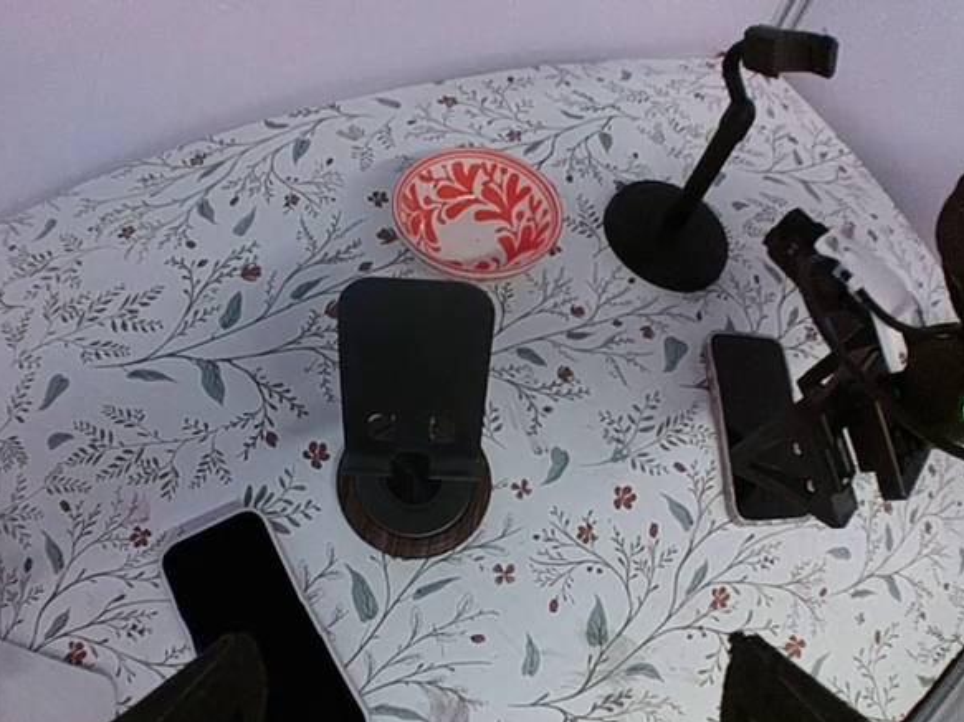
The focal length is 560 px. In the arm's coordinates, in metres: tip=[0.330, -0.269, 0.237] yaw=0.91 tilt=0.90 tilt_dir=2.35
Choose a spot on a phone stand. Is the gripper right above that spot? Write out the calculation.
Phone stand: pixel (412, 372)
Where the gripper would land: (427, 648)
Error right in the image: about -0.015 m
Error up in the image: about 0.122 m
Image right, in the arm's axes = (cos(yaw), sin(yaw)) = (cos(0.91), sin(0.91)) = (0.614, 0.790)
Image up, in the arm's axes = (-sin(yaw), cos(yaw)) = (-0.790, 0.614)
Move = error right * image right + error up * image up = -0.015 * (0.614, 0.790) + 0.122 * (-0.790, 0.614) = (-0.106, 0.063) m
Target = tip + move = (0.330, -0.269) + (-0.106, 0.063) = (0.224, -0.206) m
Distance to move = sqrt((-0.106)^2 + 0.063^2) = 0.123 m
Lined up (within 0.02 m)? 0.123 >= 0.02, so no
